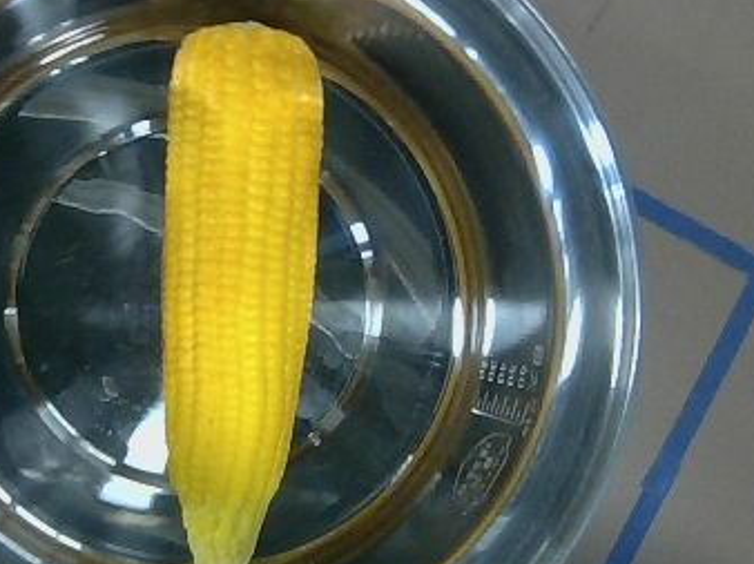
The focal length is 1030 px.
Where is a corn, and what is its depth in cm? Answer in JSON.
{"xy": [244, 103], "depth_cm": 30.1}
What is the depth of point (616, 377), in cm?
28.2
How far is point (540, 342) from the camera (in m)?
0.296
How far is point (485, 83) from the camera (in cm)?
28.3
